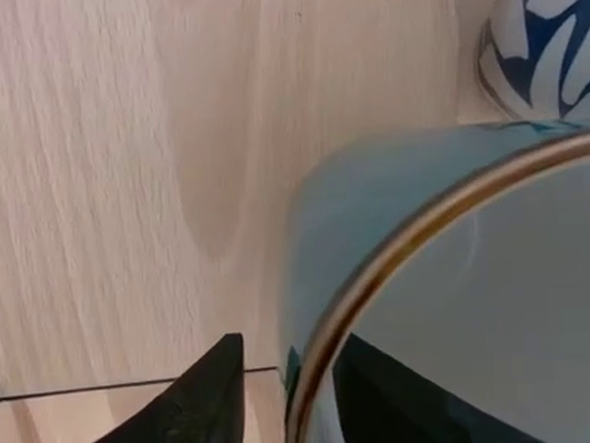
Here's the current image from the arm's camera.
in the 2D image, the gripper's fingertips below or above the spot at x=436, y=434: Above.
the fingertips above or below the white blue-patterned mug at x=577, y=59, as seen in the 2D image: Below.
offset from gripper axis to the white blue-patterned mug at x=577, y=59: Right 83 mm; up 64 mm.
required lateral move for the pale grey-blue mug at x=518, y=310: Right.
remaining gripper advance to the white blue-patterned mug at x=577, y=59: 51 mm.
